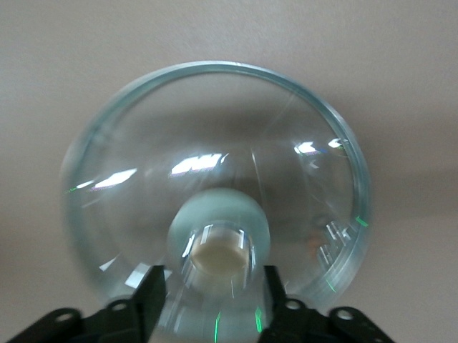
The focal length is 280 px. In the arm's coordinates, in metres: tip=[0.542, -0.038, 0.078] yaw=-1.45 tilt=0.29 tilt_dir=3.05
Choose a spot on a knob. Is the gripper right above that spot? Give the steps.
Knob: at (222, 250)
Where the gripper would land: (213, 279)
Gap right in the image ≈ 0.005 m
Gap up in the image ≈ 0.015 m
Image right, in the arm's axes = (cos(yaw), sin(yaw)) = (cos(-1.45), sin(-1.45)) = (0.121, -0.993)
Image up, in the arm's axes = (-sin(yaw), cos(yaw)) = (0.993, 0.121)
Move = gap right * image right + gap up * image up = 0.005 * (0.121, -0.993) + 0.015 * (0.993, 0.121) = (0.015, -0.003) m
Target = tip + move = (0.542, -0.038) + (0.015, -0.003) = (0.557, -0.041) m
Distance to move = sqrt(0.015^2 + (-0.003)^2) = 0.015 m
Lined up (within 0.02 m)? 0.015 < 0.02, so yes
